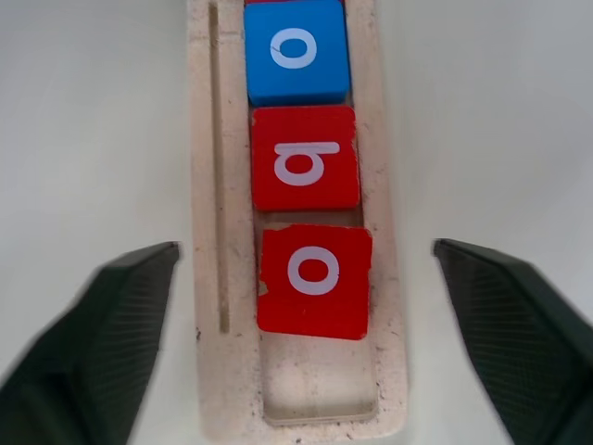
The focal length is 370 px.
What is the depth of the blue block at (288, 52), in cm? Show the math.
Real size: about 3.2 cm
Endpoints: (245, 55), (346, 50)
Size in the image = sqrt((346 - 245)^2 + (55 - 50)^2) = 101 px
Depth = focal length * real size / size in the image = 370 * 3.2 / 101 = 11.7 cm
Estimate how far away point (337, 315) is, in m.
0.100
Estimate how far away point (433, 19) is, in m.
0.132
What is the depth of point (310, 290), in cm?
10.1
